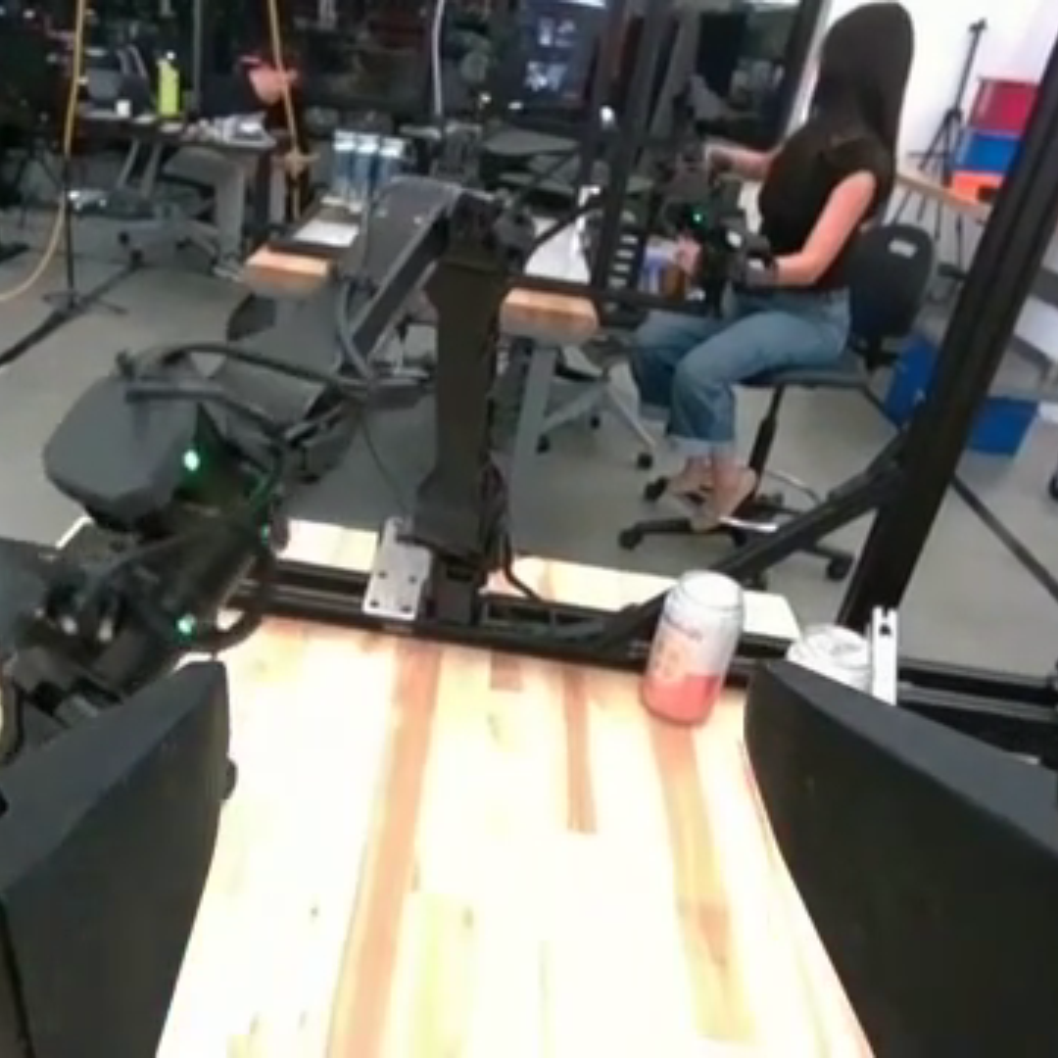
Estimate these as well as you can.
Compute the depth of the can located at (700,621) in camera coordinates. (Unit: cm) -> I'd estimate 80.0 cm.
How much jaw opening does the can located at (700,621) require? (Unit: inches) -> I'd estimate 2.5 in.
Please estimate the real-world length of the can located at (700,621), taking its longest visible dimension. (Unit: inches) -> Around 5.3 in, longest side.
